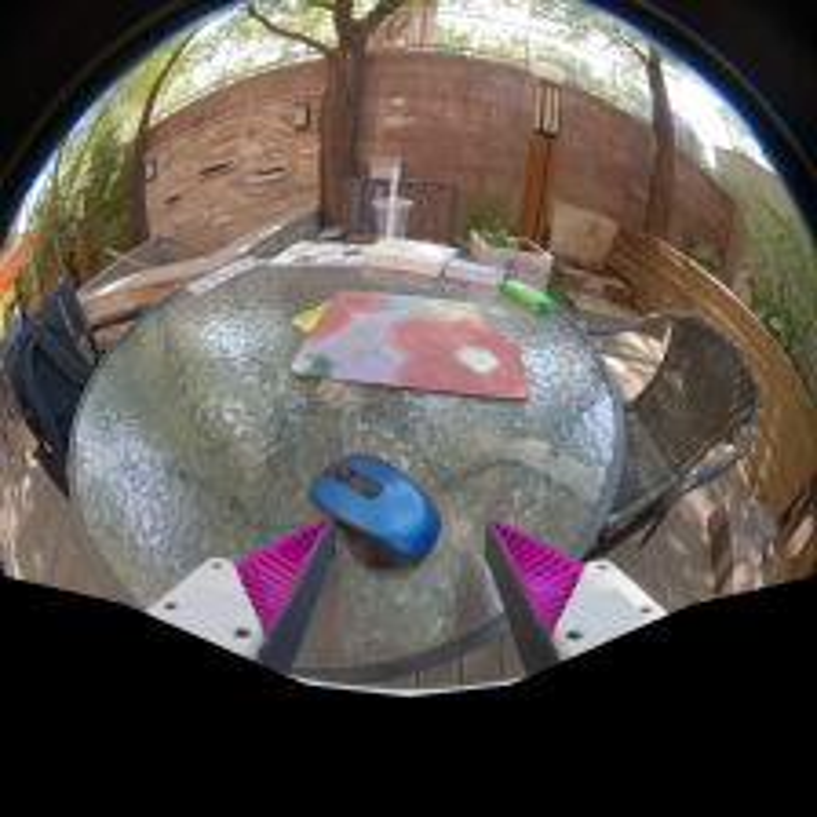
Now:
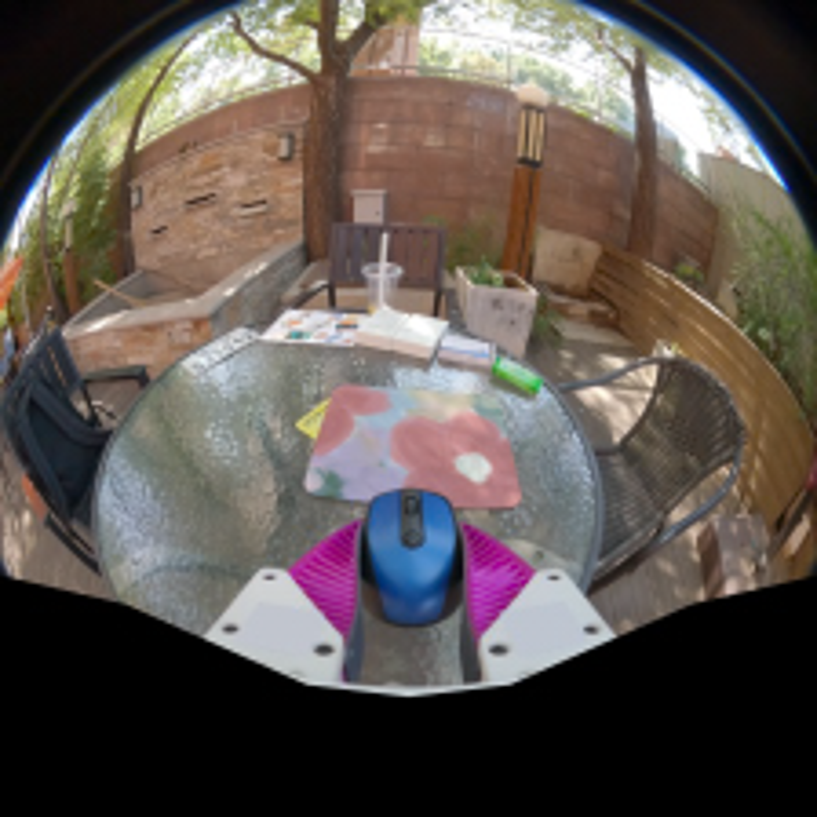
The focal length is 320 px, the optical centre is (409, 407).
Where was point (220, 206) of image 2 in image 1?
[235, 173]
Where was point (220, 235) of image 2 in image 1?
[235, 202]
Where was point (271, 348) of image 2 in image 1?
[277, 270]
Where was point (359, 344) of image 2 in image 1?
[365, 264]
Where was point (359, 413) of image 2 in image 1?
[358, 312]
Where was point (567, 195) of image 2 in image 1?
[584, 172]
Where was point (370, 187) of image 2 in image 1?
[387, 156]
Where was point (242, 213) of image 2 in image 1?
[257, 180]
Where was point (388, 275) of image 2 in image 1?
[398, 206]
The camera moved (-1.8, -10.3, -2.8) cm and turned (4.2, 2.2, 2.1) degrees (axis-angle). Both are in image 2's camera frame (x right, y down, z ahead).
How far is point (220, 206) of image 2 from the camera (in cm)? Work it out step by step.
Same point in image 1: (235, 173)
Lens distortion: too large to triangulate
Depth by eye: about 245.8 cm
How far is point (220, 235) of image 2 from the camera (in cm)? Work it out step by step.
Same point in image 1: (235, 202)
Lens distortion: too large to triangulate
Depth by eye: about 267.9 cm
